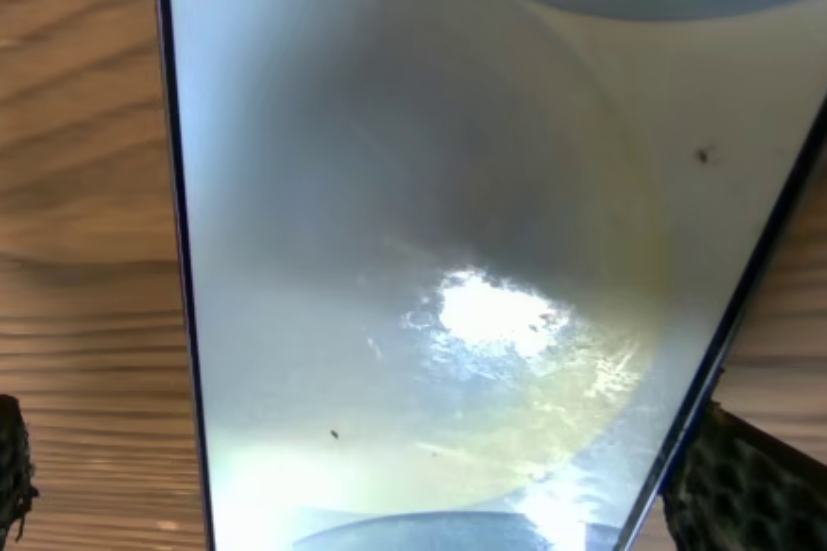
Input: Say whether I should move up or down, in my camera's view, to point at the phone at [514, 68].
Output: up
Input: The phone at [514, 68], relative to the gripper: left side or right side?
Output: right
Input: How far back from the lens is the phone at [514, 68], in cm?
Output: 7.1 centimetres
